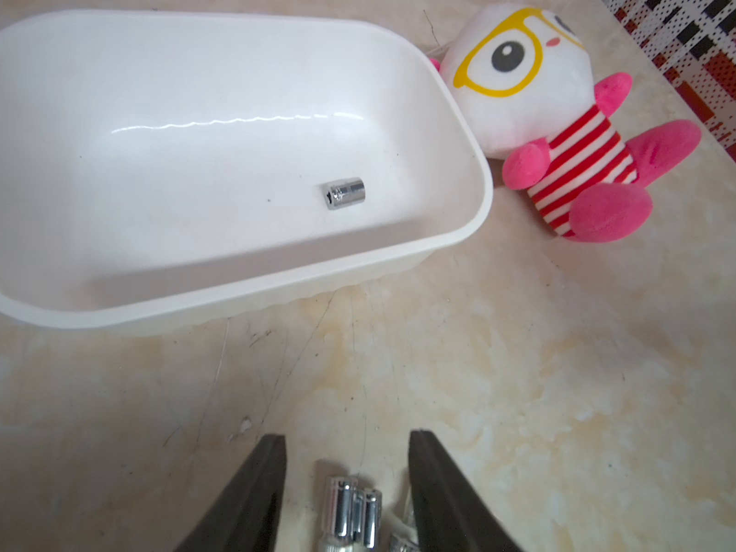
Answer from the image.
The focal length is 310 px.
**The spot at column 575, row 509 is how far from the camera? No need to be exact.**
roughly 20 cm

**Along the viewing direction, how far away is the spot at column 376, row 183? No need to be exact.**
roughly 24 cm

**How much more distant than the spot at column 438, row 531 is the spot at column 136, row 535? No need to be exact.**
roughly 6 cm

**Now find how far the spot at column 255, row 159 is from the spot at column 136, row 535. No need to be exact.**
roughly 21 cm

**Depth reading at the spot at column 6, row 451? No need to be exact.**
roughly 13 cm

**Estimate the distance that separates the spot at column 575, row 509 and the spot at column 438, row 531. No need to be exact.**
roughly 19 cm

